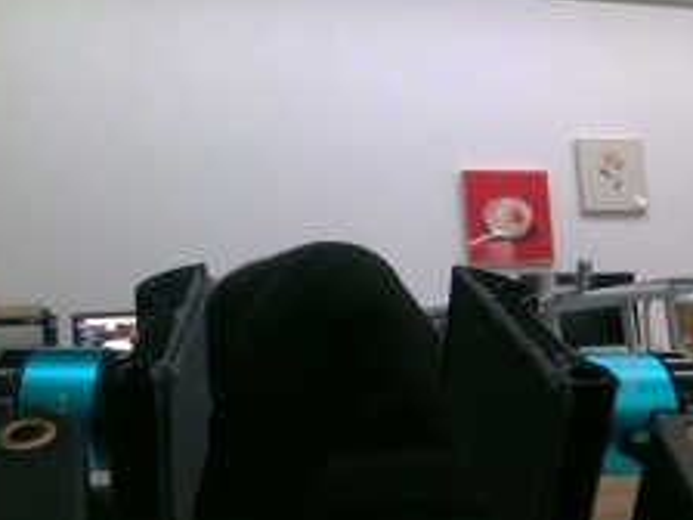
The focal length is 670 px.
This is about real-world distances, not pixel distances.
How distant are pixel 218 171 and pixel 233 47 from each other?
0.657m

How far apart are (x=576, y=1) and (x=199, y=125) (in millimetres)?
2316

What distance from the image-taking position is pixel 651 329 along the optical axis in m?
3.605

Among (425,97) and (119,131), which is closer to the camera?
(119,131)

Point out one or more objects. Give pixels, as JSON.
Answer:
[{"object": "black cap", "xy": [323, 434]}]

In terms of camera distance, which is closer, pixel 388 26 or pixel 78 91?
pixel 78 91

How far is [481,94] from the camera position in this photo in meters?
3.778

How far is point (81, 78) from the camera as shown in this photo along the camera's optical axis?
10.395 feet

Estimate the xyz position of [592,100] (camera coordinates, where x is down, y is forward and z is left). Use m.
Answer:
(-0.880, 3.968, -1.350)

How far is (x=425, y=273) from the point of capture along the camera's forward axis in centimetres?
350.6

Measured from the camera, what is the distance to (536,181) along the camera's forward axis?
3.803 meters

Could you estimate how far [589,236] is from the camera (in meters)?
3.796

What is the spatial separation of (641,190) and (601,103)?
0.532m

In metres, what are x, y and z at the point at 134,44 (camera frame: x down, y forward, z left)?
(-1.064, 3.274, 1.052)

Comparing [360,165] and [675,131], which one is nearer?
[360,165]

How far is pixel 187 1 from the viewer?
3.399m

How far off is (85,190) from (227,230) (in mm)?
703

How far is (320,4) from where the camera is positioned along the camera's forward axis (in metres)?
3.611
